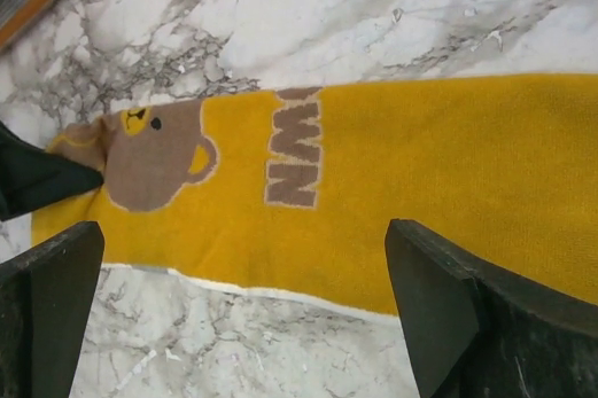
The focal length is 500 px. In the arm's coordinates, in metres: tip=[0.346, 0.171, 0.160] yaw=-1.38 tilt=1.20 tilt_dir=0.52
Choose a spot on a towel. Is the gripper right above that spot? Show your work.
Towel: pixel (576, 173)
Where the gripper would land: (425, 244)
Gap right in the picture ≈ 0.071 m
Gap up in the picture ≈ 0.027 m
Picture right, in the arm's axes = (cos(yaw), sin(yaw)) = (cos(-1.38), sin(-1.38)) = (0.190, -0.982)
Picture up, in the arm's axes = (-sin(yaw), cos(yaw)) = (0.982, 0.190)
Move = gap right × picture right + gap up × picture up = 0.071 × (0.190, -0.982) + 0.027 × (0.982, 0.190) = (0.040, -0.065) m
Target = tip + move = (0.346, 0.171) + (0.040, -0.065) = (0.386, 0.106) m
Length of the move = √(0.040² + (-0.065)²) = 0.076 m
Lined up (within 0.02 m)? 0.076 ≥ 0.02, so no
